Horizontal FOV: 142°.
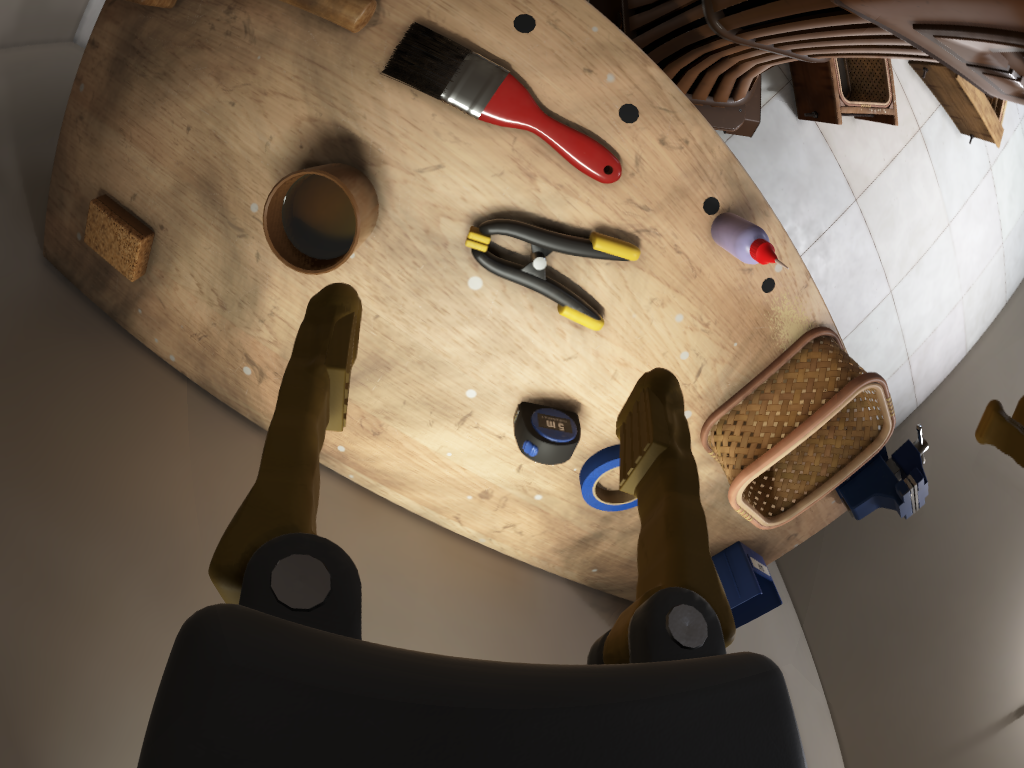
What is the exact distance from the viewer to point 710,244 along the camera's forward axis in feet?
1.199

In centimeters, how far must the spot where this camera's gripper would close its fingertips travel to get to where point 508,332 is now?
29.1

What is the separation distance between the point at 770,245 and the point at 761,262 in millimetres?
17

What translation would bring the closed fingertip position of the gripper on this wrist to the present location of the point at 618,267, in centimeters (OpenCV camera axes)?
(10.8, -10.6, 24.7)

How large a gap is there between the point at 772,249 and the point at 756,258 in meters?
0.017

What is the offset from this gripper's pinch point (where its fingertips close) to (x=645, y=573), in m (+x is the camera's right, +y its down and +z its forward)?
(0.035, 0.051, -0.050)

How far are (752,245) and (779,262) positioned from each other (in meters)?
0.033

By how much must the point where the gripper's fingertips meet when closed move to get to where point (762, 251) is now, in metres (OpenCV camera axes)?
(0.212, -0.103, 0.153)

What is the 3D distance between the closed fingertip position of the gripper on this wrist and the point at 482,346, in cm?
30.0

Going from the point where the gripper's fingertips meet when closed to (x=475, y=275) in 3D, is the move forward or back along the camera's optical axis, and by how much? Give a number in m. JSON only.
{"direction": "forward", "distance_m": 0.251}

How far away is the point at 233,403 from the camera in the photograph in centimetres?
47.3

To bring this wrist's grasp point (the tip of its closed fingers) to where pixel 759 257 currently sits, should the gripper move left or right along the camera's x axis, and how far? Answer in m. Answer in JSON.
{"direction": "right", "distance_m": 0.212}

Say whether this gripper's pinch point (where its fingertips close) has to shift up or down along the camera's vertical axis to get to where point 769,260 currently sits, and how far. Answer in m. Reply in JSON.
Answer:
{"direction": "up", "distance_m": 0.094}

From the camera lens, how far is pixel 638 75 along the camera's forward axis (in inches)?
10.84

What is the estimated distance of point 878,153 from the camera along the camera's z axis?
88.6 centimetres

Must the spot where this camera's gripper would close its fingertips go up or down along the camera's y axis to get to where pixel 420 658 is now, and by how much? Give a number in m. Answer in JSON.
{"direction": "down", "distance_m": 0.038}

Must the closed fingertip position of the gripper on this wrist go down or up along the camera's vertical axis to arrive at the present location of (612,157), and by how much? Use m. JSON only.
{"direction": "up", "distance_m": 0.186}

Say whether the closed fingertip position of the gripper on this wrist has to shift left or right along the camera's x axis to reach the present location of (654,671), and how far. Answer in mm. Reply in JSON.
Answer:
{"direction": "right", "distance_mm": 23}

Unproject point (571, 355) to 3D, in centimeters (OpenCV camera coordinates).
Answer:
(6.4, -3.1, 44.0)

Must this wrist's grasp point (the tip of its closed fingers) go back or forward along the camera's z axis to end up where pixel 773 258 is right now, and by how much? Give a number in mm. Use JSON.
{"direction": "forward", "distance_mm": 143}
